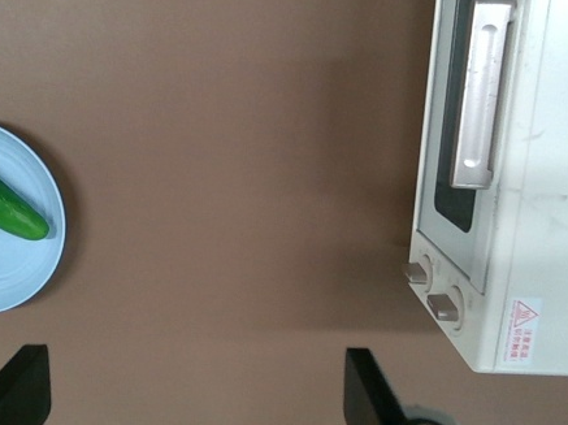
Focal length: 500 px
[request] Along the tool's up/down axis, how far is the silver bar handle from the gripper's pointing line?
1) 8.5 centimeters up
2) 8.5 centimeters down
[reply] 1)
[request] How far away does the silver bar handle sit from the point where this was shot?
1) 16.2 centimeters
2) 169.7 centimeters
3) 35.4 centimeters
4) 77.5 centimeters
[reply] 3)
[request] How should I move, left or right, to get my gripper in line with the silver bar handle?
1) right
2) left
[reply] 1)
